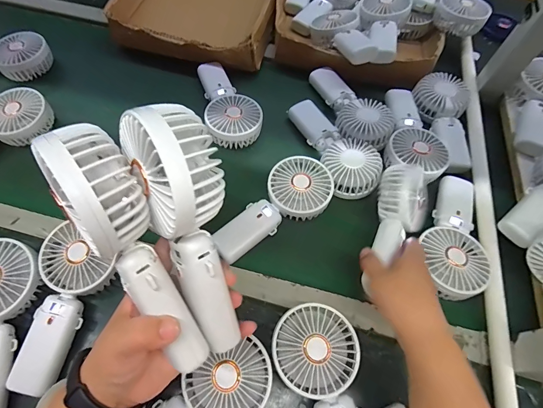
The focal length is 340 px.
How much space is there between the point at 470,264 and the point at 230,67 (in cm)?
47.6

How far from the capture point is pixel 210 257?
241 mm

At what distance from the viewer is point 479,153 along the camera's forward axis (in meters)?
0.541

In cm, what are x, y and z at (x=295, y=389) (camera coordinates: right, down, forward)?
(2.2, 18.1, 34.7)

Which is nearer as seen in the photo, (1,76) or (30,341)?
(30,341)

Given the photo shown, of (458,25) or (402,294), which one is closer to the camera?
(402,294)

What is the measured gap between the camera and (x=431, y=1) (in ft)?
2.088

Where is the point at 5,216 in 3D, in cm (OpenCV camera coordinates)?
(-35.2, 1.6, 43.1)

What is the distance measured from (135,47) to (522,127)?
644 mm

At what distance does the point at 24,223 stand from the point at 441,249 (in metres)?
0.538

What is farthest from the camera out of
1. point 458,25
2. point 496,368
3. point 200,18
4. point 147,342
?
point 200,18

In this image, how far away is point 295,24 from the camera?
65.1 cm

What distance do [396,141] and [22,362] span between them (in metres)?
0.537

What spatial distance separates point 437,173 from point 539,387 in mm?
268

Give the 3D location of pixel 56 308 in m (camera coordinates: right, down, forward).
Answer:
(-0.232, 0.112, 0.361)

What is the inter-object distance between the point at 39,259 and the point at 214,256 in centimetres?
25.3

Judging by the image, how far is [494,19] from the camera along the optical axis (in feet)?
2.380

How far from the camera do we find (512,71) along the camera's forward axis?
1.829 ft

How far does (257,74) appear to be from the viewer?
0.614 meters

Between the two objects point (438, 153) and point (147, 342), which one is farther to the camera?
point (438, 153)

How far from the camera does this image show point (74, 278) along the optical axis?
36.6 centimetres

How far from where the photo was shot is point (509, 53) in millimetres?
543

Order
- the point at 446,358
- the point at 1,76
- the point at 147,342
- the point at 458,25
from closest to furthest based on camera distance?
the point at 147,342, the point at 446,358, the point at 1,76, the point at 458,25
